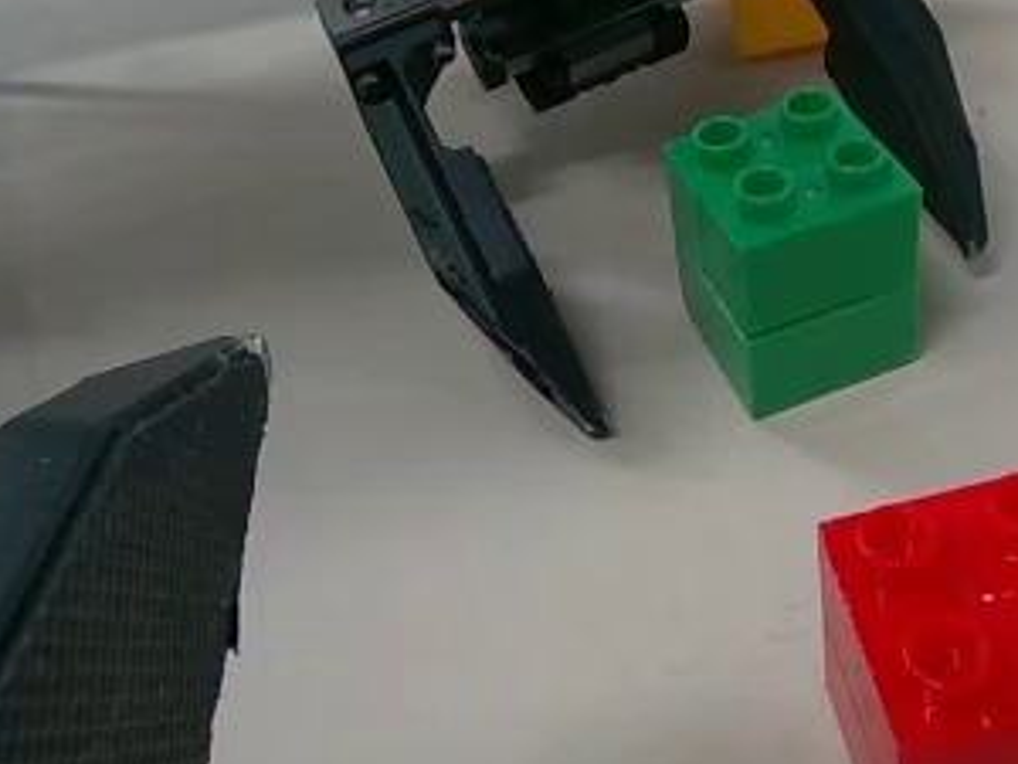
Someone wants to drag the red cube near (1002,684) to the green cube near (799,215). Do they drag it right or left in the picture?
(a) left (b) right
-> a
Can you tell me if the green cube near (799,215) is narrow enough for a gripper that opens to 9 centimeters?
(a) Yes (b) No
-> a
is the green cube near (799,215) down or up from the red cube near (1002,684) in the frame
(a) up (b) down
-> a
would the red cube near (1002,684) travel farther from the camera or closer to it on its way to the green cube near (799,215)?
(a) closer (b) farther
-> b
